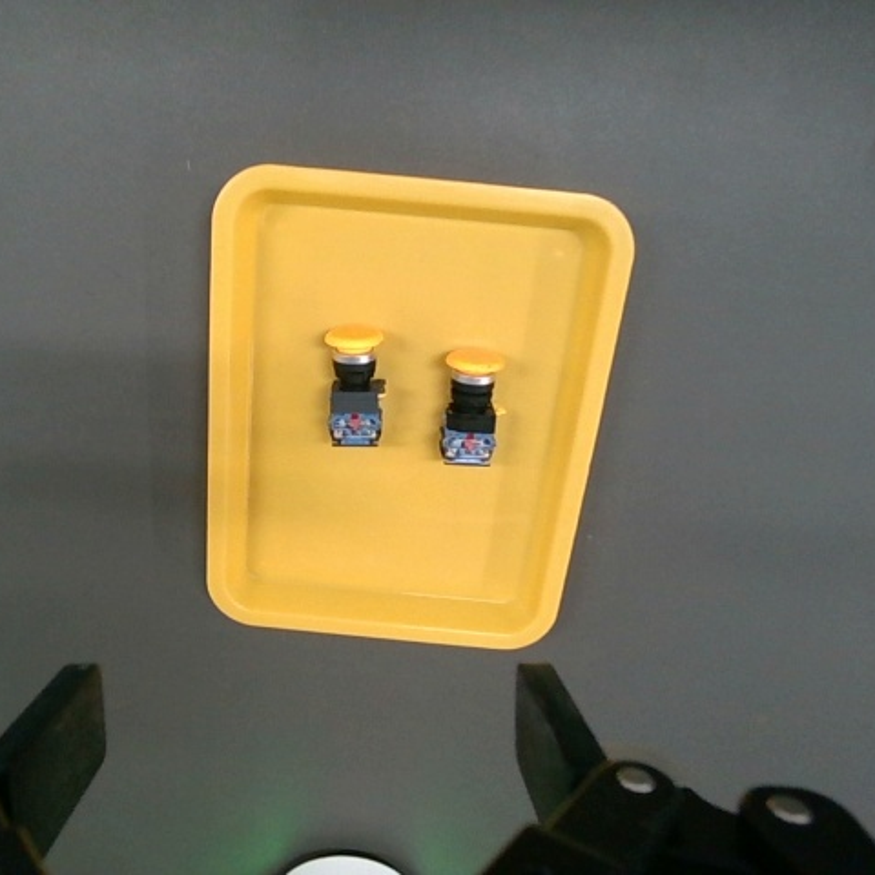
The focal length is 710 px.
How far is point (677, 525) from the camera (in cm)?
52.9
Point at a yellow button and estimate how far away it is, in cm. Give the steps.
Position in the image: (347, 338)
Edge pixels: (325, 339), (381, 339)
Size in the image = 381 - 325 = 56 px
True size ≈ 3.7 cm
Depth = focal length * true size / size in the image = 710 * 3.7 / 56 = 46.9 cm
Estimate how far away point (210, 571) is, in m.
0.534
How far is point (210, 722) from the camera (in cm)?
61.7
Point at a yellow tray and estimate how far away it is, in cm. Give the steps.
Position in the image: (380, 542)
Edge pixels: (386, 636), (428, 180)
Size in the image = sqrt((428 - 386)^2 + (636 - 180)^2) = 458 px
True size ≈ 33.0 cm
Depth = focal length * true size / size in the image = 710 * 33.0 / 458 = 51.2 cm
